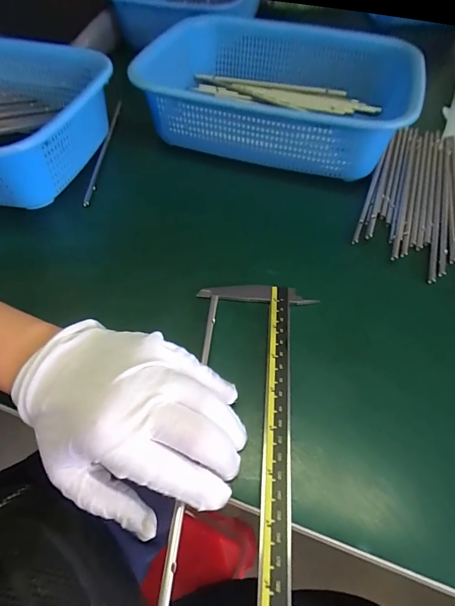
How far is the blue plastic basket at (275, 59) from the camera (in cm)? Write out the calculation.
Endpoints: (127, 74), (420, 116)
Actual size: about 32.5 cm
Size in the image = sqrt((420 - 127)^2 + (116 - 74)^2) = 296 px
Focal length: about 350 px
Distance from the camera = focal length * actual size / size in the image = 350 * 32.5 / 296 = 38.4 cm
